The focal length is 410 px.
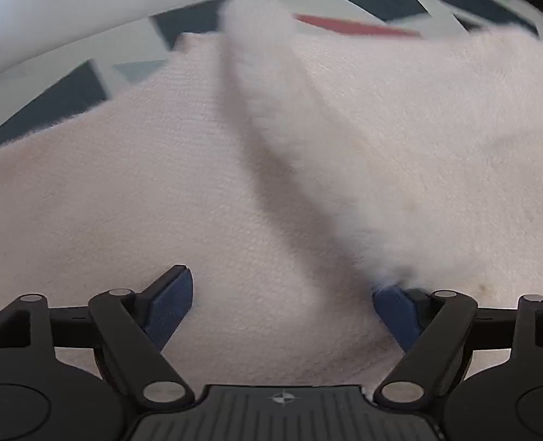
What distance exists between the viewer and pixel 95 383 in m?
0.062

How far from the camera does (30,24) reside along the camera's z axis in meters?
0.281

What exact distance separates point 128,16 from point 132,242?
0.852 ft

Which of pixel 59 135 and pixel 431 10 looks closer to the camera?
pixel 59 135

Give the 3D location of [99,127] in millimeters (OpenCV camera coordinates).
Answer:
(-96, -50, 207)

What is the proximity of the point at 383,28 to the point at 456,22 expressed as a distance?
0.085 metres

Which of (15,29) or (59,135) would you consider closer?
(59,135)

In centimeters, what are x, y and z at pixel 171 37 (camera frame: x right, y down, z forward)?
(-8.5, -15.1, 30.8)

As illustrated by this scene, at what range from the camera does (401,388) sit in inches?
2.54

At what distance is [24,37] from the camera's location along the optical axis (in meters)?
0.286

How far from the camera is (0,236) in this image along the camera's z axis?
17.6cm

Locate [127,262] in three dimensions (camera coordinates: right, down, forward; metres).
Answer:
(-0.063, 0.019, 0.169)

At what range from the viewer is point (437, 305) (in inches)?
3.97

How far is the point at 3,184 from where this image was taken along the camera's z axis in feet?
0.619

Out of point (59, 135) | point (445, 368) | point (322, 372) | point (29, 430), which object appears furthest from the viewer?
point (59, 135)

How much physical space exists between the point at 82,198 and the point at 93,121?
0.050m

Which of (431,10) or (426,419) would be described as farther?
(431,10)

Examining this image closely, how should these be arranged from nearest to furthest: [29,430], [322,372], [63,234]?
1. [29,430]
2. [322,372]
3. [63,234]

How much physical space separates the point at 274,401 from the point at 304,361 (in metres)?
0.090

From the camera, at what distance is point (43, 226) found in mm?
180

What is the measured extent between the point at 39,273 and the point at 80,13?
0.255 meters

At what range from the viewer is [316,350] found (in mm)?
150
